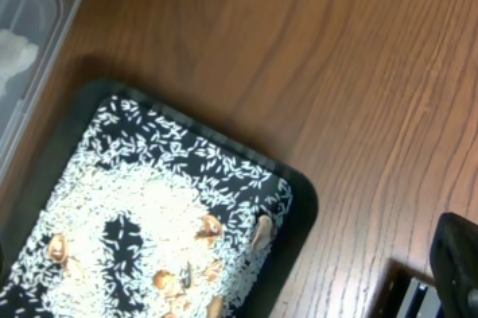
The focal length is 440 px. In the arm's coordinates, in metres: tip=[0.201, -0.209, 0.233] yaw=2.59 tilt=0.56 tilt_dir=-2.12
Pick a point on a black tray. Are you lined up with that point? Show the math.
Black tray: pixel (257, 306)
Where the gripper would land: (208, 183)
Error right in the image ≈ 0.038 m
Error up in the image ≈ -0.090 m
Image right, in the arm's axes = (cos(yaw), sin(yaw)) = (cos(2.59), sin(2.59)) = (-0.852, 0.524)
Image up, in the arm's axes = (-sin(yaw), cos(yaw)) = (-0.524, -0.852)
Move = error right * image right + error up * image up = 0.038 * (-0.852, 0.524) + (-0.090) * (-0.524, -0.852) = (0.015, 0.097) m
New position = tip + move = (0.201, -0.209) + (0.015, 0.097) = (0.216, -0.112) m
Length of the move = sqrt(0.015^2 + 0.097^2) = 0.098 m
Lined up (within 0.02 m)? 0.098 >= 0.02, so no
